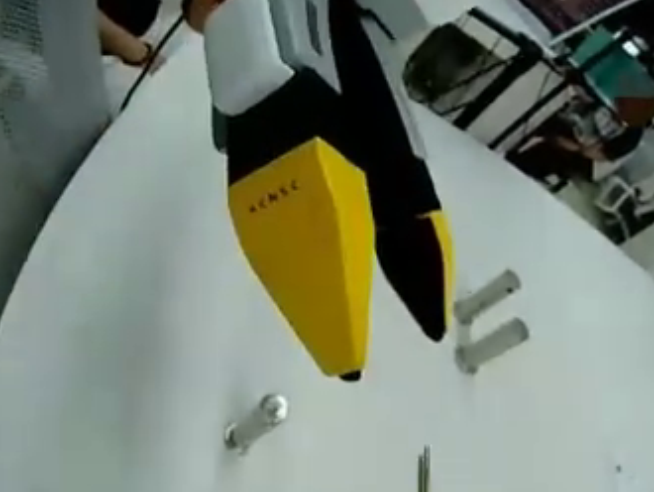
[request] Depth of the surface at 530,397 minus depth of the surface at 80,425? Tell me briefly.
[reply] That's about 16.2 cm.
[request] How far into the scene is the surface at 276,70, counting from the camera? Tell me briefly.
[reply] Roughly 7.4 cm.
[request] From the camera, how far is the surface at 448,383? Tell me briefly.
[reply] Its depth is about 30.3 cm.
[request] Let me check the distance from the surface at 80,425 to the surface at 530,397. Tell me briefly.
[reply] My estimate is 36.3 cm.
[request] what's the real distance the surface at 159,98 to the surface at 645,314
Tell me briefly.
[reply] Around 84.8 cm, point to point.
